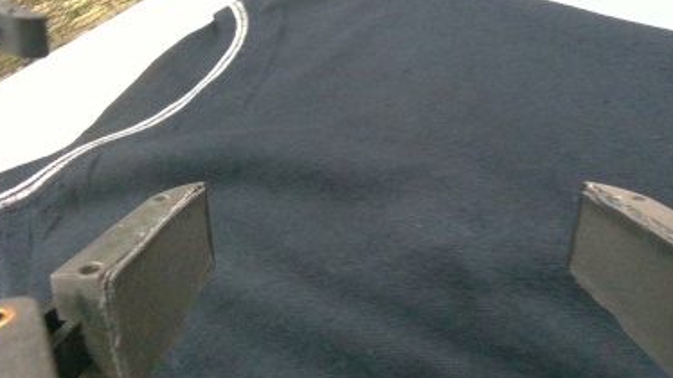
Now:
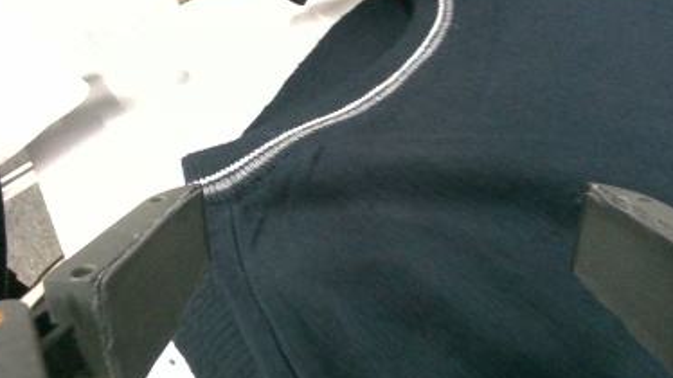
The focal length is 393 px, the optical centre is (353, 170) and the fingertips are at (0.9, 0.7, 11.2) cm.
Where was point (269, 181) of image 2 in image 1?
[60, 187]
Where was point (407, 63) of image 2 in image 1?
[199, 84]
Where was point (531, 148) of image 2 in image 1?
[273, 137]
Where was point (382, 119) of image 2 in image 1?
[166, 130]
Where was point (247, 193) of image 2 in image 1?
[44, 198]
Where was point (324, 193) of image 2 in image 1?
[105, 191]
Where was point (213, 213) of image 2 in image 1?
[16, 217]
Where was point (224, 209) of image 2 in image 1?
[24, 213]
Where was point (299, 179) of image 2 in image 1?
[83, 182]
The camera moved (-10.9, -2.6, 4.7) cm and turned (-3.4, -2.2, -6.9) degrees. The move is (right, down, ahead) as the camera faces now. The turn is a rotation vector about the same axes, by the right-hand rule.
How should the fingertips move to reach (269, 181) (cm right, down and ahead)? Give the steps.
Same point in image 1: (60, 187)
Lens distortion: small
Corrected for the turn = (60, 187) rotated by (3.4, 2.2, 6.9) degrees = (84, 130)
Parallax in x = 84 - 269 = -185 px
Pixels from centre = 84 - 353 = -269 px
Depth = (focal length · move right - pixels from centre · move ahead) / parallax = (393 · (-10.9) - (-269) · 4.7) / (-185) = (-4283.7 - (-1264.3)) / (-185) = -3019.4 / (-185) = 16.3 cm
Right of the camera = (x - centre x) · depth / focal length = (269 - 353) · 16.3 / 393 = -3.5 cm
Down from the camera = (y - centre y) · depth / focal length = (181 - 170) · 16.3 / 393 = 0.5 cm
Offset = (right, down, depth) - fingertips = (-3.5, 0.5, 16.3) - (0.9, 0.7, 11.2) = (-4.4, -0.2, 5.1) cm
Would closing now pinch that exact spot? no
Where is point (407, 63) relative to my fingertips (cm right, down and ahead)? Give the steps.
Same point in image 1: (199, 84)
Lens distortion: small
Corrected for the turn = (199, 84) rotated by (3.4, 2.2, 6.9) degrees = (227, 43)
Parallax in x = 227 - 407 = -180 px
Pixels from centre = 227 - 353 = -126 px
Depth = (focal length · move right - pixels from centre · move ahead) / parallax = (393 · (-10.9) - (-126) · 4.7) / (-180) = (-4283.7 - (-592.2)) / (-180) = -3691.5 / (-180) = 20.5 cm
Right of the camera = (x - centre x) · depth / focal length = (407 - 353) · 20.5 / 393 = 2.8 cm
Down from the camera = (y - centre y) · depth / focal length = (63 - 170) · 20.5 / 393 = -5.6 cm
Offset = (right, down, depth) - fingertips = (2.8, -5.6, 20.5) - (0.9, 0.7, 11.2) = (1.9, -6.3, 9.3) cm
Would closing now pinch that exact spot? no
